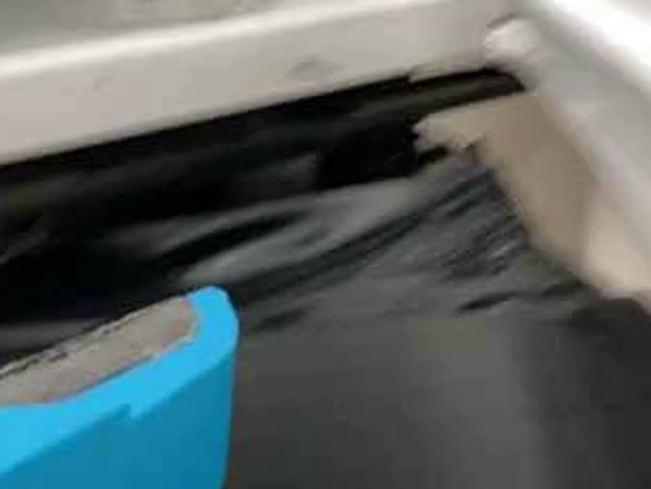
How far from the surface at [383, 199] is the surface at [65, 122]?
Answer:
Approximately 14.0 centimeters
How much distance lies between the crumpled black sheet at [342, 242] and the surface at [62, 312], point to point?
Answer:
Approximately 11.3 centimeters
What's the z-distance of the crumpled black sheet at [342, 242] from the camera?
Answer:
Approximately 38.4 centimeters
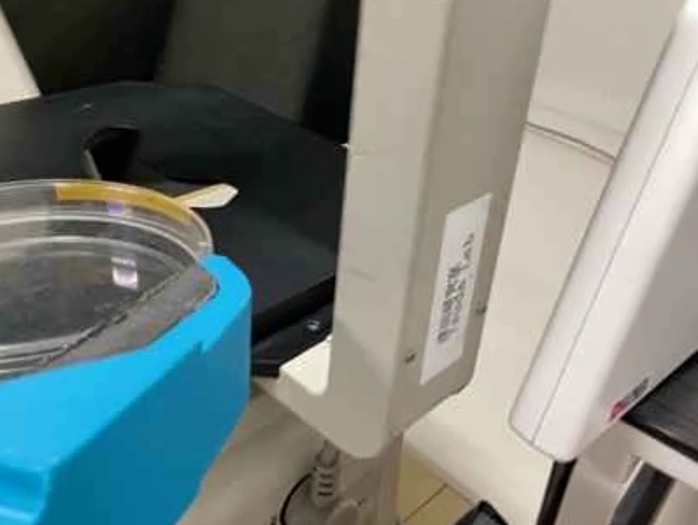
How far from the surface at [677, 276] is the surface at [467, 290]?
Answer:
Approximately 5.4 centimeters
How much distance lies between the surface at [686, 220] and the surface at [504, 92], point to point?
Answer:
Approximately 5.7 centimeters
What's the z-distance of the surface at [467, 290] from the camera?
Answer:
Approximately 19.9 centimeters
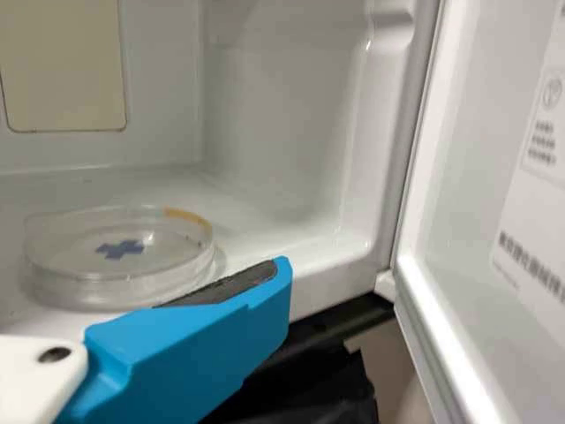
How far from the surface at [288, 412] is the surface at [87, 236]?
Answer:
Approximately 15.9 centimeters
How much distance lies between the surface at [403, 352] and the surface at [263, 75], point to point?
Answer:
Approximately 23.7 centimeters
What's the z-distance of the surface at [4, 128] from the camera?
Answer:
Approximately 33.6 centimeters
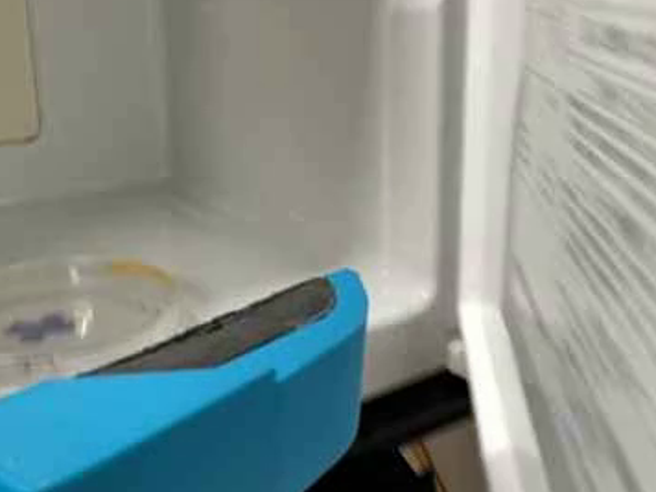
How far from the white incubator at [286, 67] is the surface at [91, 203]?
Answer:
Approximately 16.5 centimeters
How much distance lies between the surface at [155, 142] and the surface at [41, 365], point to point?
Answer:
Approximately 25.3 centimeters
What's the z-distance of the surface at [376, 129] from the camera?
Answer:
Approximately 36.1 centimeters
